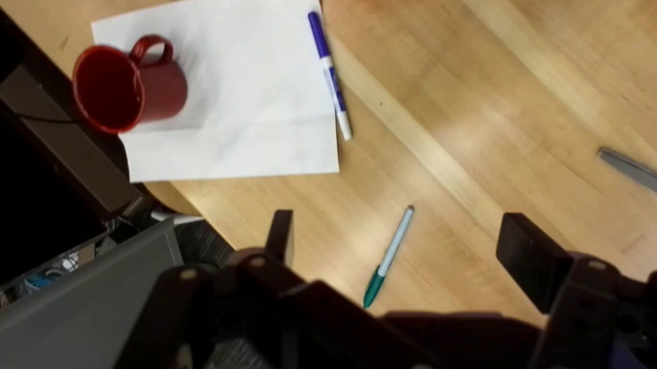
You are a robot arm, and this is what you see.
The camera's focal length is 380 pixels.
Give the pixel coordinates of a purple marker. (328,71)
